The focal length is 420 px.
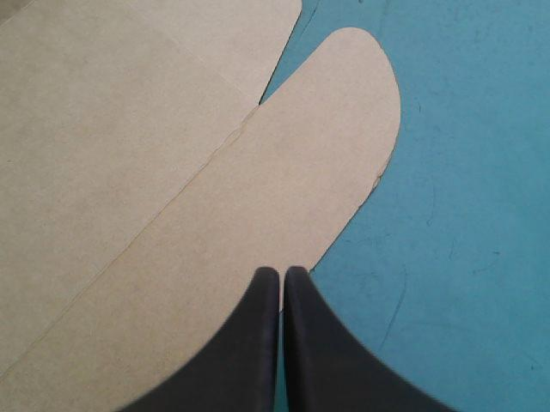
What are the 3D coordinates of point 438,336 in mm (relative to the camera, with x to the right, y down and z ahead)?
(96, 88, 250)

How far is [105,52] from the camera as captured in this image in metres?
0.32

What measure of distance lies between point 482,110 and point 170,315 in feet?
0.82

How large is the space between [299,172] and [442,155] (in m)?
0.10

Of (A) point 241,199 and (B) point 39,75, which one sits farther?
(B) point 39,75

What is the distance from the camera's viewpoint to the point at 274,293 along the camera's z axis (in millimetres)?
102

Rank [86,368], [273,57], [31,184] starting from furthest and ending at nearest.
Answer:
[273,57], [31,184], [86,368]

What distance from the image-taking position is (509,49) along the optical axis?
32.2cm

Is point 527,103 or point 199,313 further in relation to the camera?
point 527,103

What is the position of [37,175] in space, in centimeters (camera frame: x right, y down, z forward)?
(-15.6, -0.7, 28.3)

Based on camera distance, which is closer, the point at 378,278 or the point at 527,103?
the point at 378,278

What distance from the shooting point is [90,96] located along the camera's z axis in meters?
0.30

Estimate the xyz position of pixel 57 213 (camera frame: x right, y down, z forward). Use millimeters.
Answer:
(-139, 17, 274)

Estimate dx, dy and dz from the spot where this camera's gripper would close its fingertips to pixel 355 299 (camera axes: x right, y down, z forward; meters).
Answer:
(0.048, 0.037, 0.135)

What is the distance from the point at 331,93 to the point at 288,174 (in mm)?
71

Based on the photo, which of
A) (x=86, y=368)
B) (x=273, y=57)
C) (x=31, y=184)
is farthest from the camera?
(x=273, y=57)

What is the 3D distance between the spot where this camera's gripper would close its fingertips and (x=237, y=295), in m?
0.14

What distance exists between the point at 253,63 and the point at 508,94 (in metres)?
0.19

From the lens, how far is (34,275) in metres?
0.26

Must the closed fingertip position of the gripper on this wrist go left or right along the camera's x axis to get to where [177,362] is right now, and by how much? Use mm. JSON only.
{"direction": "left", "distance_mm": 57}

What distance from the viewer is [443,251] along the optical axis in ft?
0.88

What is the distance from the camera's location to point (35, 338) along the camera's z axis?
0.25m

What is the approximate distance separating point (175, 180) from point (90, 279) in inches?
3.12

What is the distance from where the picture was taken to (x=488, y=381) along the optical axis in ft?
0.79

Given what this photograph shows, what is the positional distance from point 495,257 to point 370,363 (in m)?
0.23

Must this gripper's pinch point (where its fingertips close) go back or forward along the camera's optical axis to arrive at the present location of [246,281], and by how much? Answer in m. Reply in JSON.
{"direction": "forward", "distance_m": 0.138}

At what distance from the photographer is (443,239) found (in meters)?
0.27
